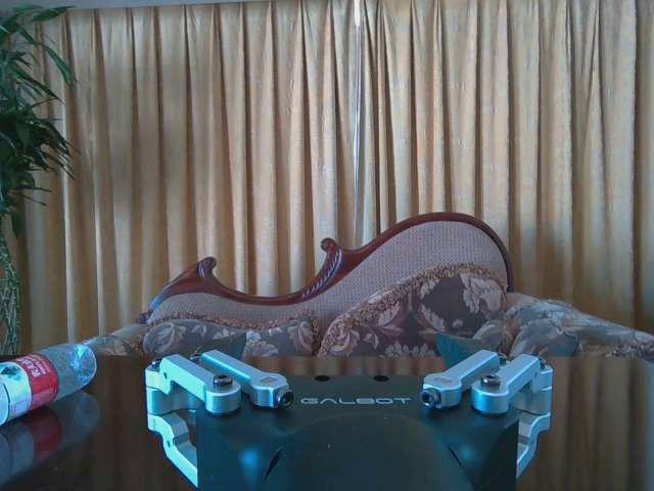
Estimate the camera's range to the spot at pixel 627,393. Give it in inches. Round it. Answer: 19 in
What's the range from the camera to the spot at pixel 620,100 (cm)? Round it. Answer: 225 cm
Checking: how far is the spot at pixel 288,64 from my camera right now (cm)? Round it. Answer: 233 cm
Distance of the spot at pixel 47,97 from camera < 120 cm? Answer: No
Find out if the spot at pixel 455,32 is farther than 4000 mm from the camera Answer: No
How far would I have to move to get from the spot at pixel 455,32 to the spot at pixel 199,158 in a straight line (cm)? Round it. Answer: 166 cm
